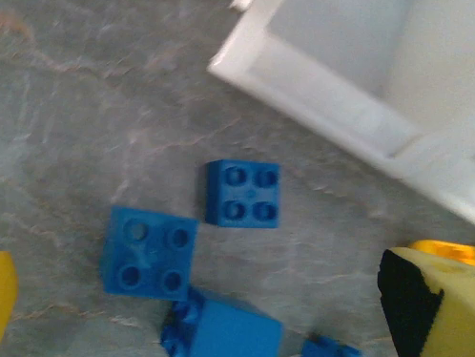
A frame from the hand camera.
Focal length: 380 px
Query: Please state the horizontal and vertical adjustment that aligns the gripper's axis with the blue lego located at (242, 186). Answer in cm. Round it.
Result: The in-plane displacement from the gripper axis to the blue lego located at (242, 186) amounts to 2 cm to the right and 3 cm down.
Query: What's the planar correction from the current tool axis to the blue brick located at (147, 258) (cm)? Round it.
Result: The sideways and vertical offset from the gripper's axis to the blue brick located at (147, 258) is 2 cm to the left and 3 cm down.
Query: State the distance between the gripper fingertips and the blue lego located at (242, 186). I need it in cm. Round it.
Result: Measured from the fingertips, the blue lego located at (242, 186) is 9 cm away.
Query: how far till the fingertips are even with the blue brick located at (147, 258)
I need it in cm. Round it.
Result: The blue brick located at (147, 258) lies ahead of the gripper tips, along the gripper axis, by 4 cm.
